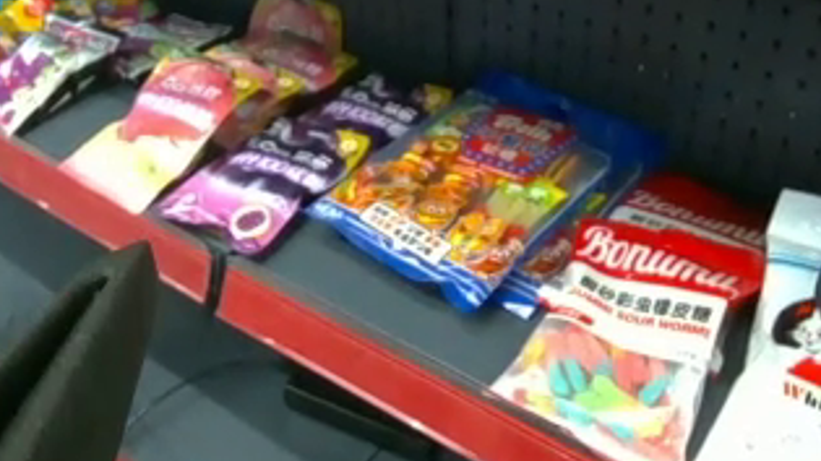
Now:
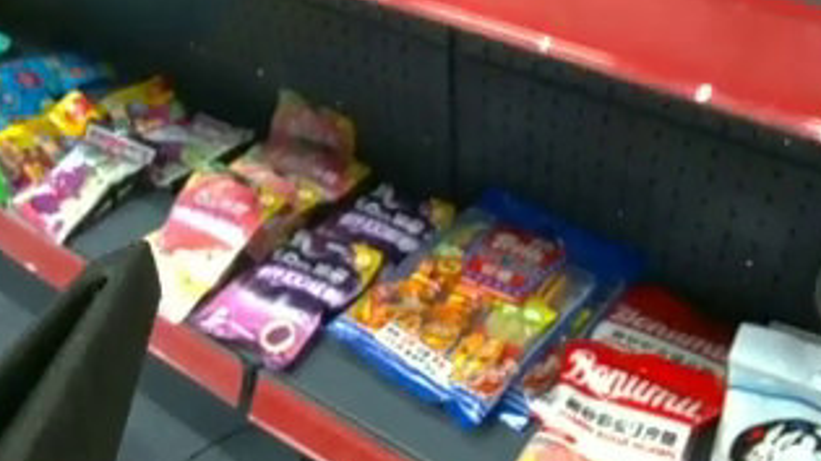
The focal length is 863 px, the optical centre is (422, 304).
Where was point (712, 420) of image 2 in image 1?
[751, 297]
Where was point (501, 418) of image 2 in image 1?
[505, 305]
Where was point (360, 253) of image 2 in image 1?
[346, 139]
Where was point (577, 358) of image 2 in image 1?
[592, 234]
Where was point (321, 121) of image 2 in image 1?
[305, 12]
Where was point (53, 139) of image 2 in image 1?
[9, 34]
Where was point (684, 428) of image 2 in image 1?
[719, 302]
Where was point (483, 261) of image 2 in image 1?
[484, 141]
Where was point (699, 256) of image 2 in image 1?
[728, 134]
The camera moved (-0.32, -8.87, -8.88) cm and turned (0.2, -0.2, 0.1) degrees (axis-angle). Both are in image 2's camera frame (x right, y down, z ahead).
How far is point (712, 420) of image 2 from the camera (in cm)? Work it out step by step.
In image 1: (751, 297)
Lens distortion: small
Without the rotation = (751, 297) rotated by (-0.2, 0.2, -0.1) degrees = (754, 299)
Parallax in y = 299 − 420 = -121 px
Pixels from centre = 299 − 304 = -5 px
Depth = (focal length × move down − pixels from centre × move ahead) ÷ parallax = (863 × (-8.87) − (-5) × (-8.88)) ÷ (-121) = (-7654.81 − 44.4) ÷ (-121) = -7699.21 ÷ (-121) = 63.6 cm
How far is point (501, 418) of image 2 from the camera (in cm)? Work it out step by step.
In image 1: (505, 305)
Lens distortion: small
Without the rotation = (505, 305) rotated by (-0.2, 0.2, -0.1) degrees = (508, 308)
Parallax in y = 308 − 418 = -110 px
Pixels from centre = 308 − 304 = 4 px
Depth = (focal length × move down − pixels from centre × move ahead) ÷ parallax = (863 × (-8.87) − 4 × (-8.88)) ÷ (-110) = (-7654.81 − (-35.52)) ÷ (-110) = -7619.29 ÷ (-110) = 69.3 cm
